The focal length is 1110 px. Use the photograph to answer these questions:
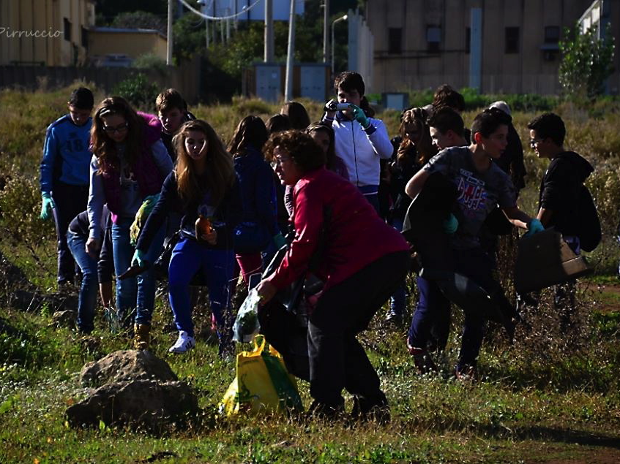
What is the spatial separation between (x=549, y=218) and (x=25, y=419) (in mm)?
3865

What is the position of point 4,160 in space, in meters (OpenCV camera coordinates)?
(-5.06, -1.19, 18.40)

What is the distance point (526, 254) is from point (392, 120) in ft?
83.6

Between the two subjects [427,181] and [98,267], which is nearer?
[427,181]

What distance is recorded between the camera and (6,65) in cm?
4443

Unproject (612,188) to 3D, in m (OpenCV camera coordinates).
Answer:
(4.05, -0.58, 14.96)

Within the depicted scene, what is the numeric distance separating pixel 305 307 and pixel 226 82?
49838 mm

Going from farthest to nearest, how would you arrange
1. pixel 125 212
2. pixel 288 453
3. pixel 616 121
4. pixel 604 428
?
pixel 616 121 → pixel 125 212 → pixel 604 428 → pixel 288 453

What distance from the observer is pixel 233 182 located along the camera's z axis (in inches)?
296

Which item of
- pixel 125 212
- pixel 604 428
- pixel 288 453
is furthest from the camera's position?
pixel 125 212

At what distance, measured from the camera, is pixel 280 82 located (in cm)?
4312

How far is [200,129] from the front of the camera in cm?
735

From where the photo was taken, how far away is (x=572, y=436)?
6157 millimetres

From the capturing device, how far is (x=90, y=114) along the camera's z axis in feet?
31.5

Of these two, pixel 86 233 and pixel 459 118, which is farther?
pixel 86 233

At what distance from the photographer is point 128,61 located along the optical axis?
5702 centimetres

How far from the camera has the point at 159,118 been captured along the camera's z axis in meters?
8.71

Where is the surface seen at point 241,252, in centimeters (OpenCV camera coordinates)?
(-49, 15, 790)

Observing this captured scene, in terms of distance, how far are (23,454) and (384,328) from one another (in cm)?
370

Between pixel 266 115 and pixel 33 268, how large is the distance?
20817 millimetres

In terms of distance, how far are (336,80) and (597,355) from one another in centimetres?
289

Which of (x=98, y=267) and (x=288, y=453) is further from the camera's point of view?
(x=98, y=267)

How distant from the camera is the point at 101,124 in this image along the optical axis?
794cm
